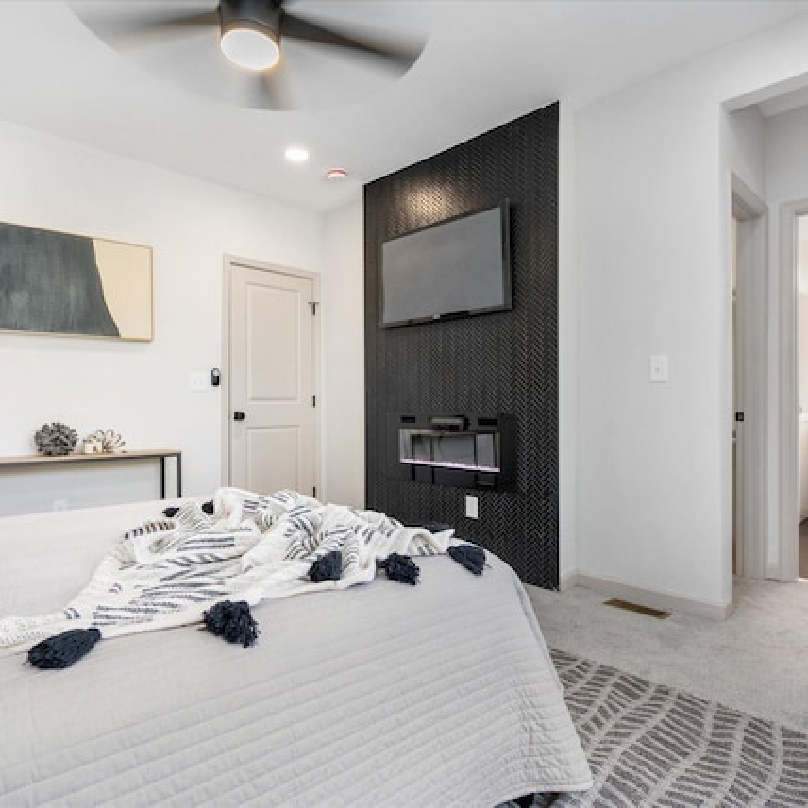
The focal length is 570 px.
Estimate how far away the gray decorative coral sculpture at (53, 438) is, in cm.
321.9
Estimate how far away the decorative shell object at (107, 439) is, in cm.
340.8
